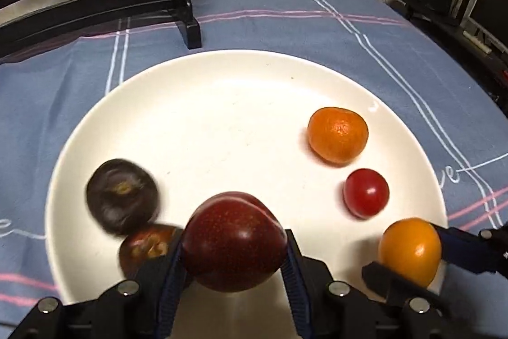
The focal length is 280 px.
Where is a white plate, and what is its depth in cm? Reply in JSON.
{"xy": [232, 82], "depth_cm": 22.6}
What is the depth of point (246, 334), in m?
0.126
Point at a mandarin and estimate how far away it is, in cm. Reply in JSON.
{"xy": [338, 133], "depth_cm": 17.4}
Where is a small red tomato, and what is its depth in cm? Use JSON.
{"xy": [365, 192], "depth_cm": 15.6}
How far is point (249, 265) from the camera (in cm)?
9.3
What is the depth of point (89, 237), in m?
0.143
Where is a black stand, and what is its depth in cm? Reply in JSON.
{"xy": [60, 14], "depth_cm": 26.4}
